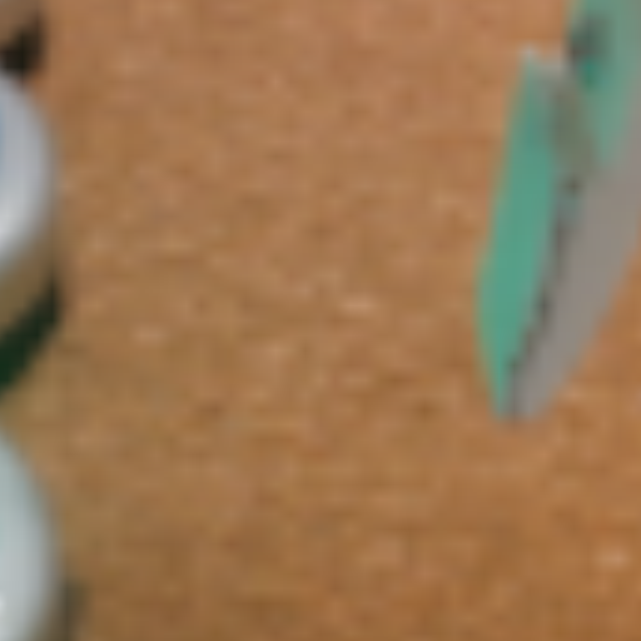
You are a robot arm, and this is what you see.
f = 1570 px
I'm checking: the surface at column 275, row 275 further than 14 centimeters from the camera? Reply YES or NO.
YES

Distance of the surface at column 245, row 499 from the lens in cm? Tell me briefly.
It's 28.2 centimeters away.

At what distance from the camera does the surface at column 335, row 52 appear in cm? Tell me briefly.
Looks like 35.7 centimeters.

